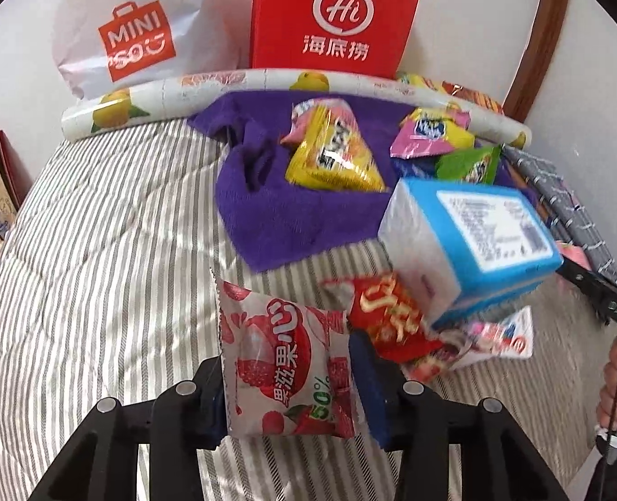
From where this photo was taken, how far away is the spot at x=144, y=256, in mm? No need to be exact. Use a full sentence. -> Looking through the camera, the spot at x=144, y=256 is about 174 millimetres away.
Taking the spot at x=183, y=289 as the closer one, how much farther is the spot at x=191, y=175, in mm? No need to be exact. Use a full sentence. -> With the spot at x=183, y=289 set to zero depth, the spot at x=191, y=175 sits at 69 millimetres.
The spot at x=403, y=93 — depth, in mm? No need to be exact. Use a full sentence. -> The spot at x=403, y=93 is at a depth of 341 millimetres.
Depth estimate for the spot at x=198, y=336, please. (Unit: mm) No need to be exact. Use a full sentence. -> The camera's distance to the spot at x=198, y=336 comes out to 147 millimetres.
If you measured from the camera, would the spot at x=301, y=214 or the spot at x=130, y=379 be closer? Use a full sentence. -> Comparing how far the spot at x=301, y=214 and the spot at x=130, y=379 are from the camera, the nearer is the spot at x=130, y=379.
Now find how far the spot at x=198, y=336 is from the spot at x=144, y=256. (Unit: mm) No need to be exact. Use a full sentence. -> The distance of the spot at x=144, y=256 from the spot at x=198, y=336 is about 76 millimetres.
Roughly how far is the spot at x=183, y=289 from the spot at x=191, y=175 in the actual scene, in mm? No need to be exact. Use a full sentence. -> The 3D distance between the spot at x=183, y=289 and the spot at x=191, y=175 comes to 120 millimetres.
